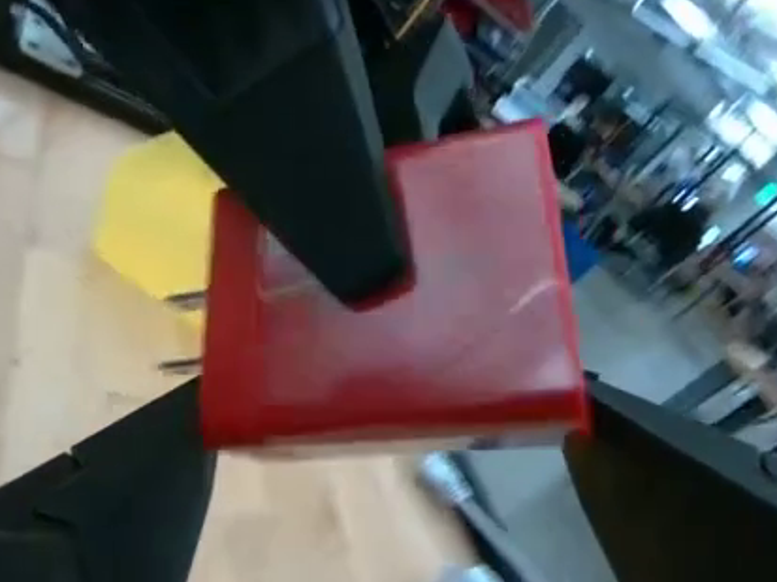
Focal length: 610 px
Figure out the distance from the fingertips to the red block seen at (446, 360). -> 27 millimetres.
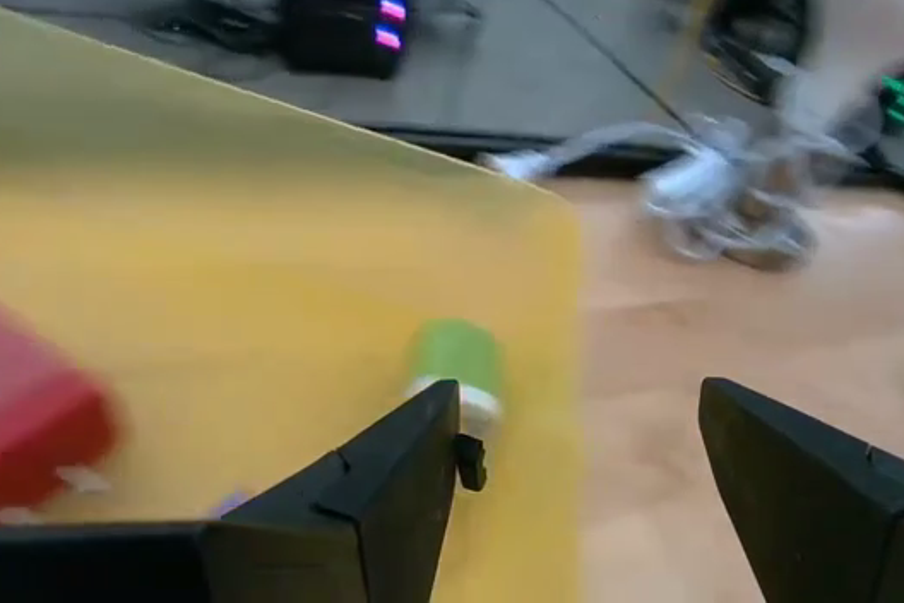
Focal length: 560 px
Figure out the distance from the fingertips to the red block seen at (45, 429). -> 123 millimetres.
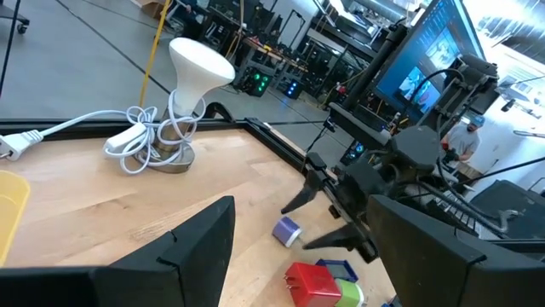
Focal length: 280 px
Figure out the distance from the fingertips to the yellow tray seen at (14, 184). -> 203 millimetres.
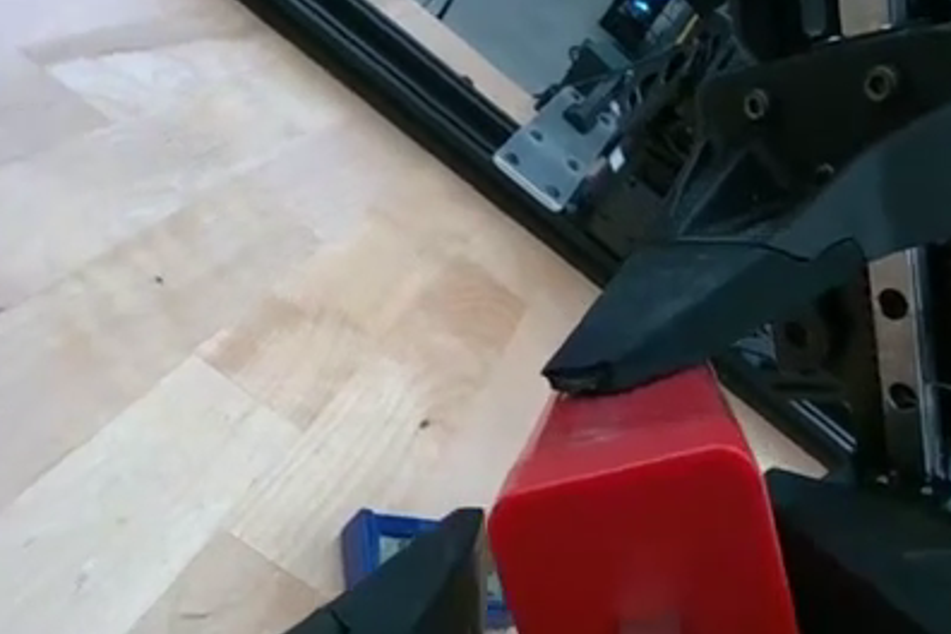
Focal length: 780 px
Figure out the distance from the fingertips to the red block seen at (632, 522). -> 35 millimetres.
